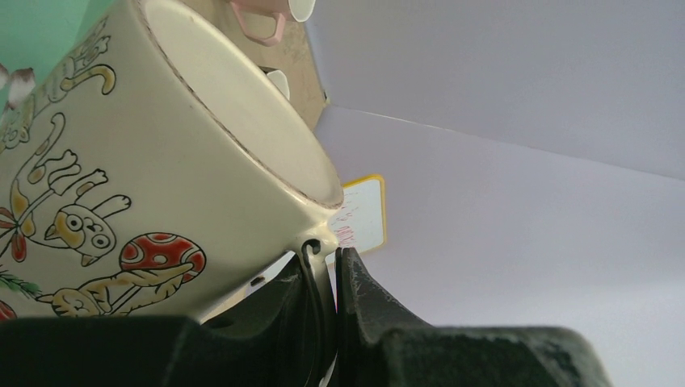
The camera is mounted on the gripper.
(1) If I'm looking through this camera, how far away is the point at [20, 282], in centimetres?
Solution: 9.5 centimetres
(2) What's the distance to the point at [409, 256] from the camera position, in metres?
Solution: 0.786 metres
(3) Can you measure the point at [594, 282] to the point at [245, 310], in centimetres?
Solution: 85.0 centimetres
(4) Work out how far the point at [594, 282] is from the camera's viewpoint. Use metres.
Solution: 0.717 metres
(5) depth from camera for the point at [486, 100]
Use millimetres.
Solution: 742 millimetres
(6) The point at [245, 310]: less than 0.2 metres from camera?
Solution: yes
